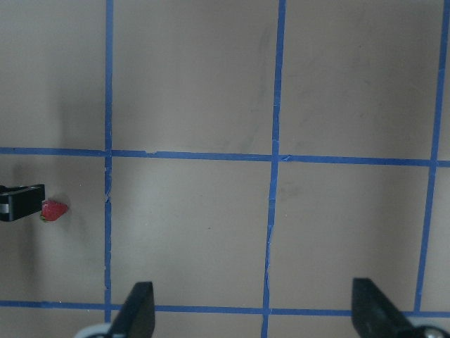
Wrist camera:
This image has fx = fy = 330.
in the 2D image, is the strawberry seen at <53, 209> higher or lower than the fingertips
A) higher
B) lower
A)
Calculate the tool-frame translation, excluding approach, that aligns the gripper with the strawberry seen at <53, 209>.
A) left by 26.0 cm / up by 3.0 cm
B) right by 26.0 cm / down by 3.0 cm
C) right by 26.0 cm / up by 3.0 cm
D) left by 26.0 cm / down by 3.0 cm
D)
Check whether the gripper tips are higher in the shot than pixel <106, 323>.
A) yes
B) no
A)
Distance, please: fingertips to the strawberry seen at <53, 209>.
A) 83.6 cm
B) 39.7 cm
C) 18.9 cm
B)
